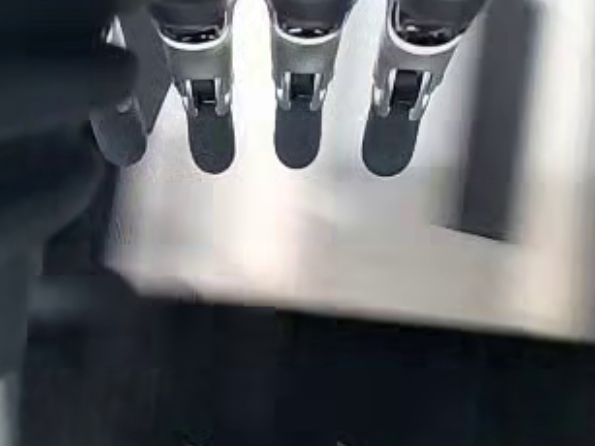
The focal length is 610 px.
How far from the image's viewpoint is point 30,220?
63mm

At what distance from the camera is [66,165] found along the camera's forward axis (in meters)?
0.07

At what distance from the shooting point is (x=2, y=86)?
0.05 metres

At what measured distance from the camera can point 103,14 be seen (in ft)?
0.20

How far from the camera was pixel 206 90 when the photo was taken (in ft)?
0.49

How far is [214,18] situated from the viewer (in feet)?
0.40

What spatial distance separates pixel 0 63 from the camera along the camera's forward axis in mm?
51

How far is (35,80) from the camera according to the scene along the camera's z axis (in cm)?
5.4
